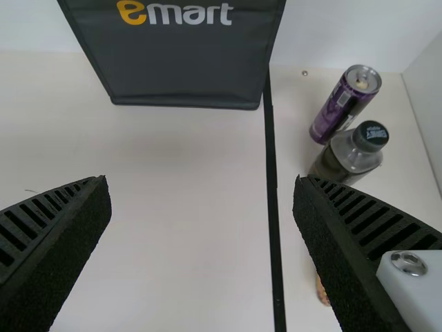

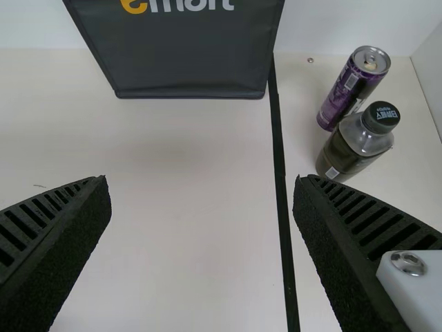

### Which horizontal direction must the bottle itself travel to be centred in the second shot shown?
left

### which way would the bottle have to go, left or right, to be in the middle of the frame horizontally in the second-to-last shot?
left

